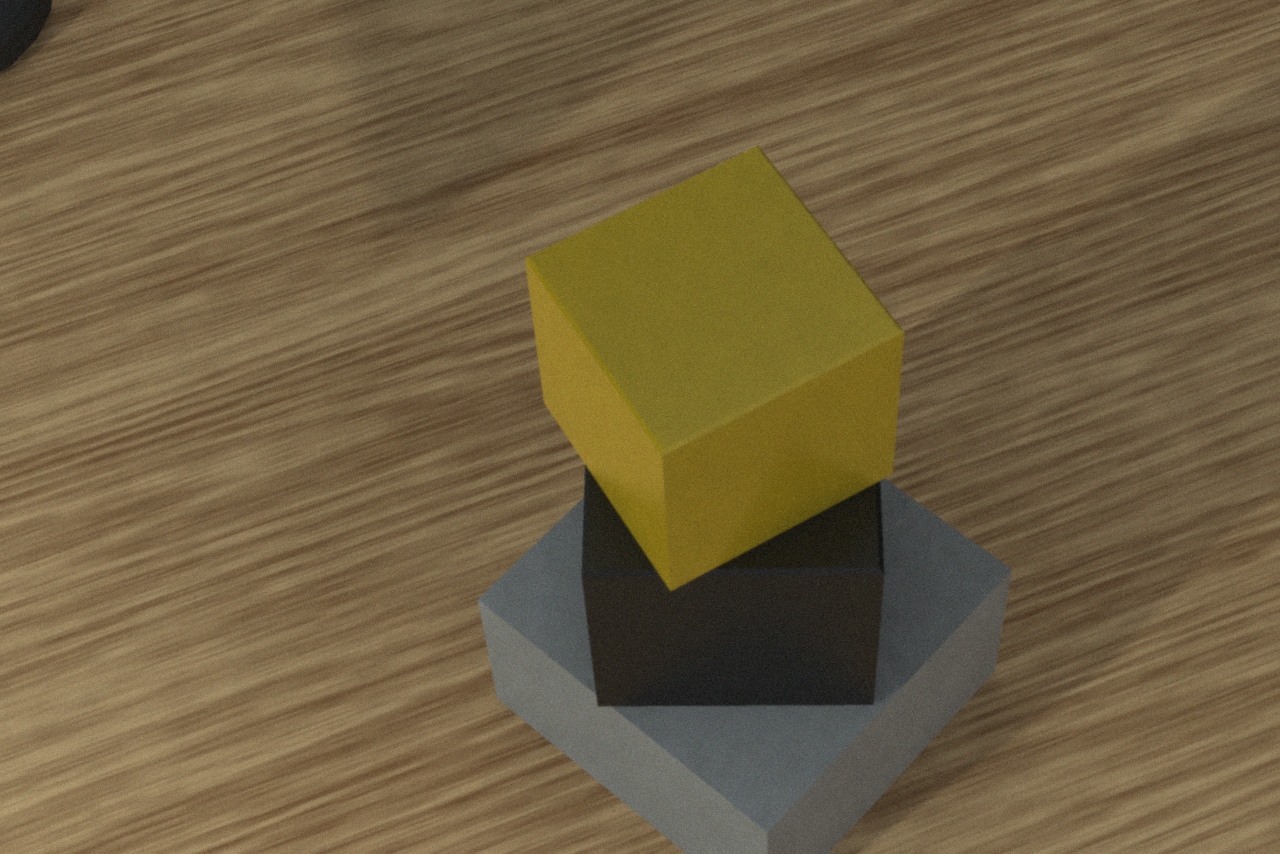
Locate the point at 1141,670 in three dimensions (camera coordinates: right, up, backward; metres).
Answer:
(0.086, -0.042, -0.435)

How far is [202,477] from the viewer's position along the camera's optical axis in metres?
0.464

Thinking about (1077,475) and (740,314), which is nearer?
(740,314)

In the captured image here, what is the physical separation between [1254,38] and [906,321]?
3.93 inches

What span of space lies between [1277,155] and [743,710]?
0.176 metres

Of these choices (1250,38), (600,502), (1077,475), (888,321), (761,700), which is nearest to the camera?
(888,321)

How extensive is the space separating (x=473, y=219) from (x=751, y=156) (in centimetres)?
15.0

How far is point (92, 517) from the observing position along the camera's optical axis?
1.510 feet

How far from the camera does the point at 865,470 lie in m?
0.360

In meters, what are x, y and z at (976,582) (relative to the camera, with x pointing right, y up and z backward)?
(0.054, -0.025, -0.405)

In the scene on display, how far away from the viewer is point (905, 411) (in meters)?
0.465

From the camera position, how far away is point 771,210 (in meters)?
0.346

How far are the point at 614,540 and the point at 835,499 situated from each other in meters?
0.032

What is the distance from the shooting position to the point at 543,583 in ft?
1.338

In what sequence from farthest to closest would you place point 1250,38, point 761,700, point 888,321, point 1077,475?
point 1250,38, point 1077,475, point 761,700, point 888,321

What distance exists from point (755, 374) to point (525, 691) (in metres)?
0.110

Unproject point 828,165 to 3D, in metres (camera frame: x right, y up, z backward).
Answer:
(0.037, 0.051, -0.497)

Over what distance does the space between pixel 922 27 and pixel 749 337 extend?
0.198 m

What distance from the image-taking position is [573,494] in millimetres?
459

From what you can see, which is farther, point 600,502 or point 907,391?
point 907,391

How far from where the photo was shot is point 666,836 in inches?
16.59

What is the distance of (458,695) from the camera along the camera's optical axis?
0.438m

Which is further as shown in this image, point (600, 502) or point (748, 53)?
point (748, 53)
